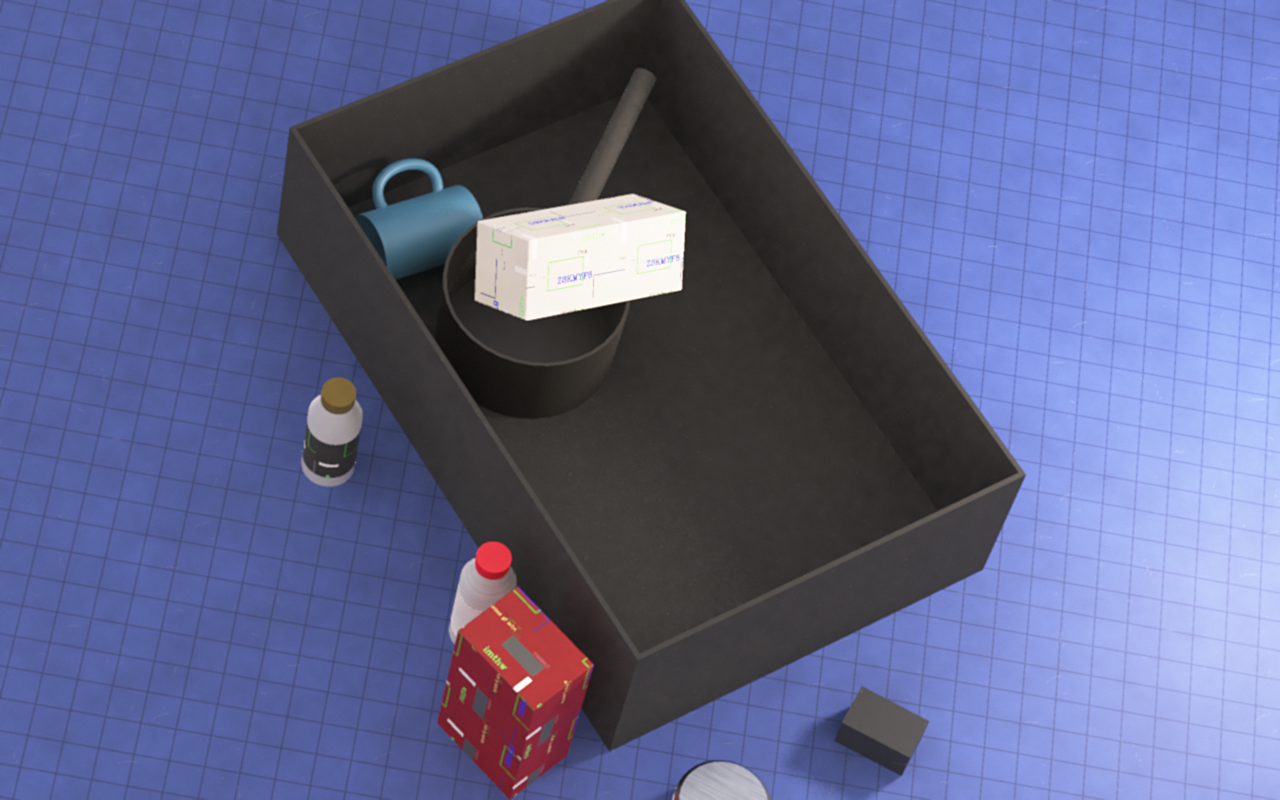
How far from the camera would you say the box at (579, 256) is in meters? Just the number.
3.35
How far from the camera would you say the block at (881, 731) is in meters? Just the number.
3.35
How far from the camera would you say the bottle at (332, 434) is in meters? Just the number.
3.37
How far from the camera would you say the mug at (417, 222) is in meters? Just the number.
3.51
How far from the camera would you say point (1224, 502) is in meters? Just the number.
3.57
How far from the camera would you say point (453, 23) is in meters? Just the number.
3.73
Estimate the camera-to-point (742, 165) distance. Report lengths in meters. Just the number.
3.59
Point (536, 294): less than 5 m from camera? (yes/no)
yes
